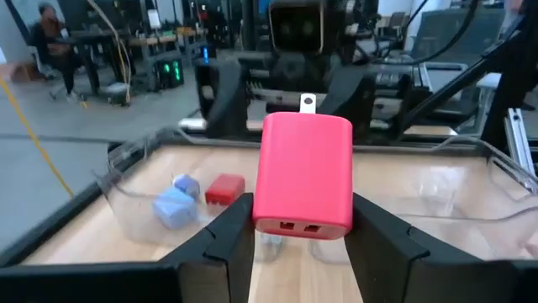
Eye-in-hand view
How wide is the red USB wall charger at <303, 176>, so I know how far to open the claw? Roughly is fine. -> roughly 3 centimetres
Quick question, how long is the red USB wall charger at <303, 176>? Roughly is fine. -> roughly 6 centimetres
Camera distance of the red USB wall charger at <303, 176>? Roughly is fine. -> roughly 9 centimetres
